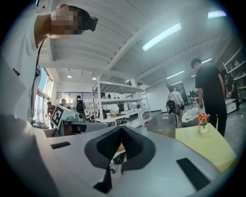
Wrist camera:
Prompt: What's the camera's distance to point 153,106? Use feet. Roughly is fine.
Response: It's roughly 20 feet from the lens.

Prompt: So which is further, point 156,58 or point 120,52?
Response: Point 156,58 is further.

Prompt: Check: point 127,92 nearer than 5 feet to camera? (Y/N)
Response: N

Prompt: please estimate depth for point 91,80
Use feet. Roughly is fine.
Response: Its depth is about 24 feet.

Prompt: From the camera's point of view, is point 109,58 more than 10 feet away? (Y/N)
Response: N

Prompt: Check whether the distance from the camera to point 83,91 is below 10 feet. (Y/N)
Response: N

